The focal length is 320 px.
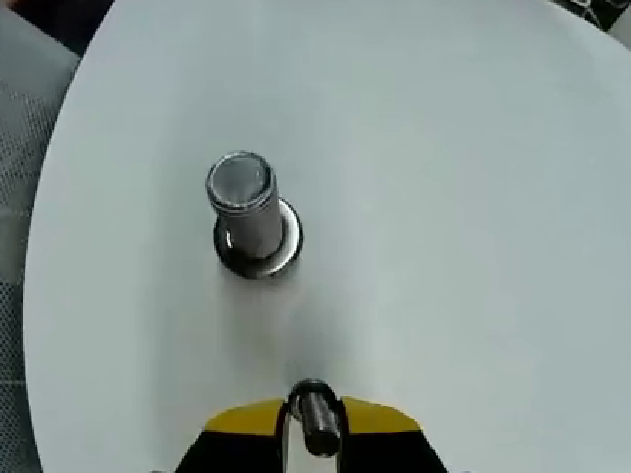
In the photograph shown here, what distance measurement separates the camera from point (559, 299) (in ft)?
0.50

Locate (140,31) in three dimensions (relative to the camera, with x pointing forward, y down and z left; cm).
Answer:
(19.9, -17.5, 14.1)

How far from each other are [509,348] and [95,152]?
26.1cm

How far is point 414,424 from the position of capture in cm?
7.8

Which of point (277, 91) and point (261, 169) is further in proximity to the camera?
point (277, 91)

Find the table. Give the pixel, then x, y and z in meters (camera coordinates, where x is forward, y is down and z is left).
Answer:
(509, 199), at (0.168, -0.024, -0.116)

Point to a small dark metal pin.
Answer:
[316, 417]

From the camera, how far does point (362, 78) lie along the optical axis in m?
0.19

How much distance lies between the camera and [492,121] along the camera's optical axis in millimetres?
187

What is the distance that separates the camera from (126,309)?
0.13 metres

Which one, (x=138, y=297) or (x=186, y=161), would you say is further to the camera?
(x=186, y=161)

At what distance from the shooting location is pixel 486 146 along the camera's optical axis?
17.9 cm

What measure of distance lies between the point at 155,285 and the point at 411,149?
15.2 centimetres

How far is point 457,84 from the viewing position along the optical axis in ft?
0.64

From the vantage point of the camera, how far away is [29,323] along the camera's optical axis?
0.406 ft

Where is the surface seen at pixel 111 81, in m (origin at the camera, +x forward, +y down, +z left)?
(0.179, -0.115, 0.144)

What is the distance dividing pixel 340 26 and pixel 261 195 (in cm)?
19.6

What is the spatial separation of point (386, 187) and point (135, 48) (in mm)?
215

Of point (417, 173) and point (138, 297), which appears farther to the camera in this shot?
point (417, 173)

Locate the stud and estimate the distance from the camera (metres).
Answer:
(244, 199), 0.082 metres
